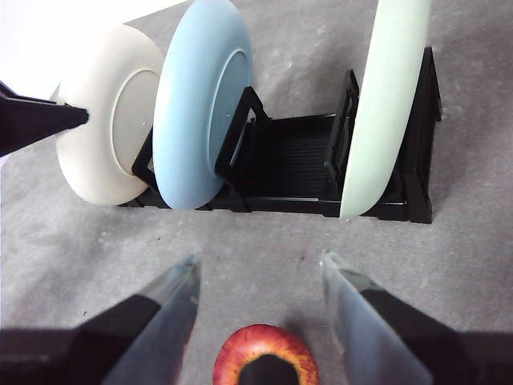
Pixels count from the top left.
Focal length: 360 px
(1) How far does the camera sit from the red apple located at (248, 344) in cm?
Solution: It's 24.8cm away.
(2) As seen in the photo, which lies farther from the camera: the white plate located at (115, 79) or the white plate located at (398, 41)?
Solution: The more distant is the white plate located at (115, 79).
